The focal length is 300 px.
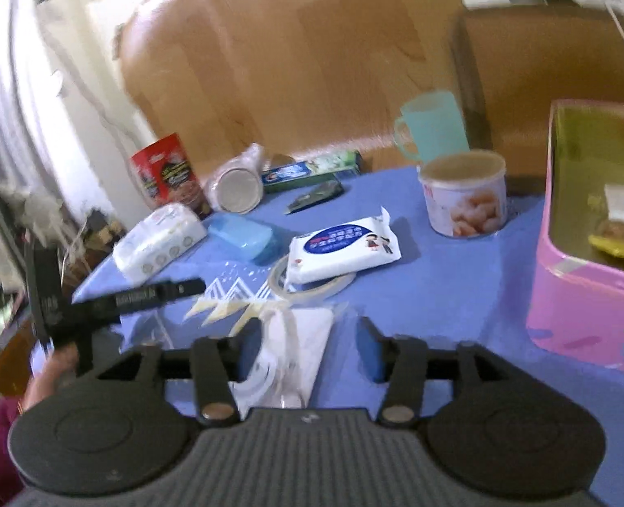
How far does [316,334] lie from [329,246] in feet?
0.292

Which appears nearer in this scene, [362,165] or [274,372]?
[274,372]

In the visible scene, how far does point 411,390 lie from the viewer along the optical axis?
6.4 cm

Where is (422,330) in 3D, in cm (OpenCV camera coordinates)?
(7.2, 5.0, 18.3)

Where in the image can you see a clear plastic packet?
(294, 349)

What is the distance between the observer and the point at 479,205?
0.751 ft

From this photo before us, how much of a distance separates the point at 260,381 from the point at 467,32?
0.498m

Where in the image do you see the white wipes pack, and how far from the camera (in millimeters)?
[343, 251], 262 millimeters

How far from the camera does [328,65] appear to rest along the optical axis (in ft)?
1.462

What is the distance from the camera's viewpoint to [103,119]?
65.5 cm

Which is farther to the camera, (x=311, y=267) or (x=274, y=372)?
(x=311, y=267)

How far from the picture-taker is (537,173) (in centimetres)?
27.5

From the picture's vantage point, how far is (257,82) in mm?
514

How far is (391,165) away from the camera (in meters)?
0.469

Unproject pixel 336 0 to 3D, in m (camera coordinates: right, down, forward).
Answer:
(0.041, -0.409, 0.358)

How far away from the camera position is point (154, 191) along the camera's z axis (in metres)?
0.530

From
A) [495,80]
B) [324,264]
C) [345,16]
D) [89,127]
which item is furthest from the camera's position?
[89,127]

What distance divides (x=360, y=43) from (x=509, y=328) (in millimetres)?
461

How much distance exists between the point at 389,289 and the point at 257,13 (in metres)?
0.524
